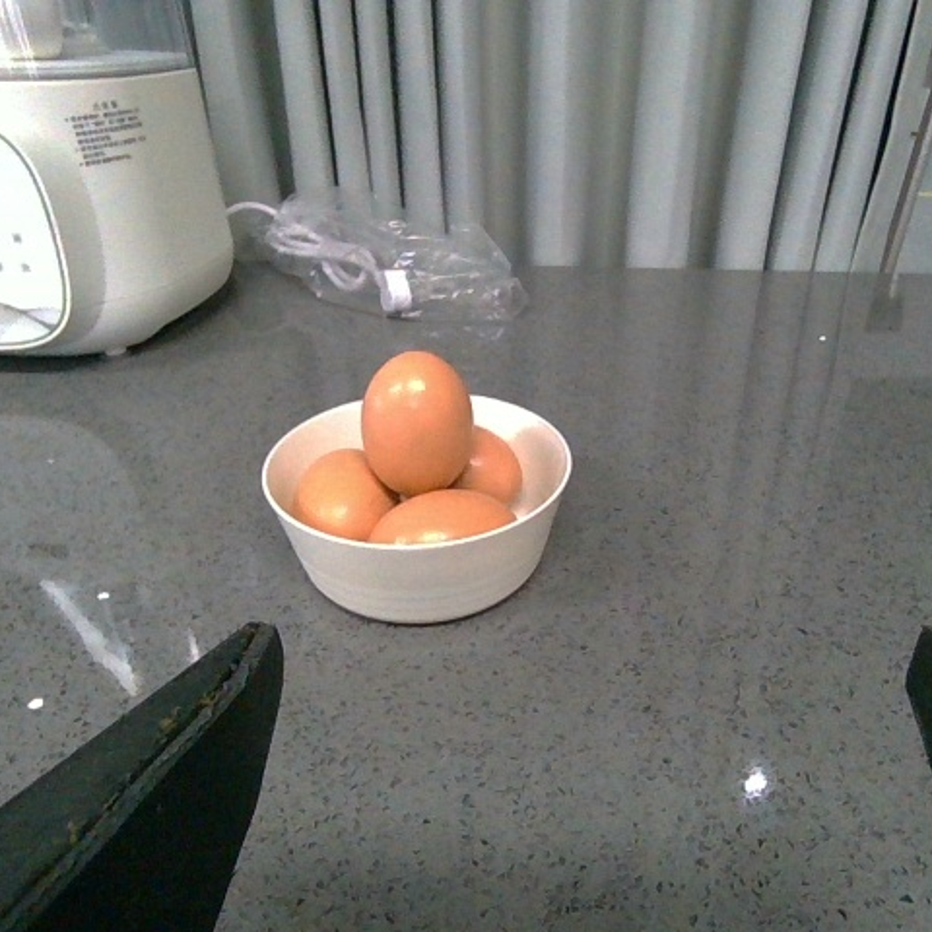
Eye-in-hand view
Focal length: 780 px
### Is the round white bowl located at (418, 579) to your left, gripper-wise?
Yes

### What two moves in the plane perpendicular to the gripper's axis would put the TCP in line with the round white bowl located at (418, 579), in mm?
The alignment correction needed for the round white bowl located at (418, 579) in the end effector's frame is 43 millimeters left and 93 millimeters down.

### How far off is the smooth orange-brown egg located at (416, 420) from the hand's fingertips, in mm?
192 millimeters, roughly.

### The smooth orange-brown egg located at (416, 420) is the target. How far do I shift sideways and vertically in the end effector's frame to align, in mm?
Move the gripper 46 millimeters left and 54 millimeters down.

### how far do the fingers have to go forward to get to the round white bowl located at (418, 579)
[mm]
135 millimeters ahead.

